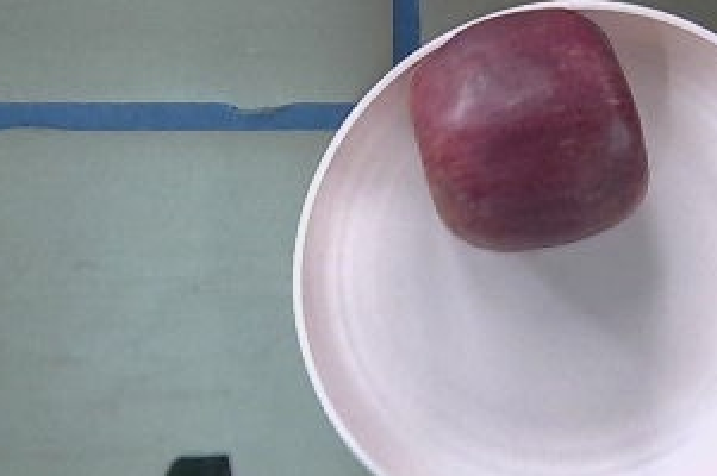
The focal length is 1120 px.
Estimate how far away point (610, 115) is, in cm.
32.9
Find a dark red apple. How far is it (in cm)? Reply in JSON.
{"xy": [522, 110], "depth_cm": 32.7}
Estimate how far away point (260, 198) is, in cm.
41.1
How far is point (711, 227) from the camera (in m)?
0.417
